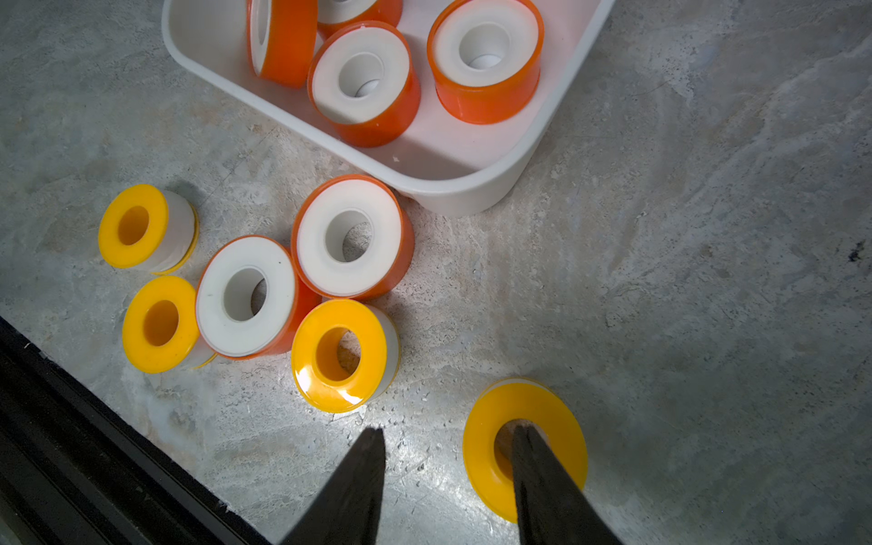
Where is the sealing tape at column 486, row 38 left-right relative to the gripper fingers, and how far? Answer: 26mm to the right
Tell me whether the yellow roll at column 161, row 339 is left or right of the end effector. Answer: Left
Determine the vertical component, in the gripper camera image, of the sealing tape at column 486, row 38's offset from the gripper's pointing line. Answer: 122mm up
Tell me how much farther the gripper must advance to line up with the sealing tape at column 486, row 38. Answer: 168mm
Tell me how much farther the gripper must advance to line up with the yellow roll at column 161, row 339. Answer: 98mm
